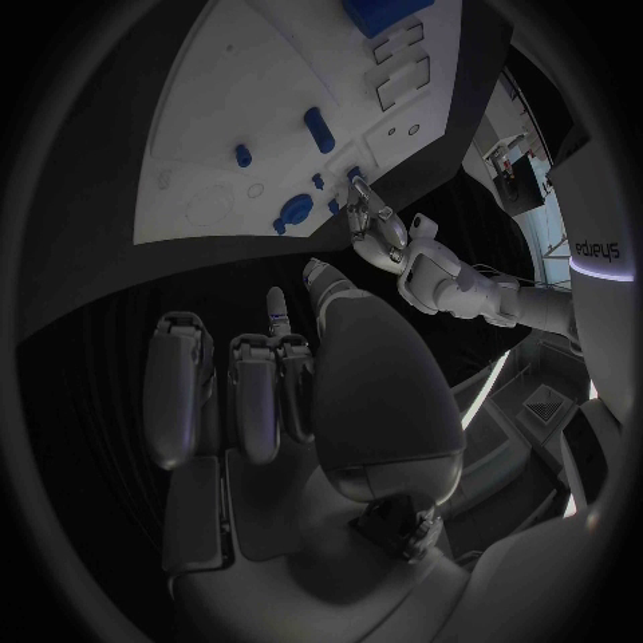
**Of point <184, 156> and point <260, 219>, which is a longer way from the camera? Return JSON.**
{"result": "point <260, 219>"}

**depth from camera for point <204, 263>
[cm] Return JSON.**
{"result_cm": 29.3}

**What is the Euclidean distance between point <204, 263> and point <410, 150> in cm? Return JSON.**
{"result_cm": 44.3}

**From this vantage point, how far off is point <410, 150> in cm? Return JSON.**
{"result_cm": 26.6}

**How far does point <209, 152> lie from the point of view of this shot in cm? Return JSON.**
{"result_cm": 10.9}

**How far off is point <260, 219> from point <186, 169> in cm? Return JSON.**
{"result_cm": 16.2}

**Tell me how far into the scene point <186, 169> sits, measured from the camera. [cm] Return JSON.**
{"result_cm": 11.8}

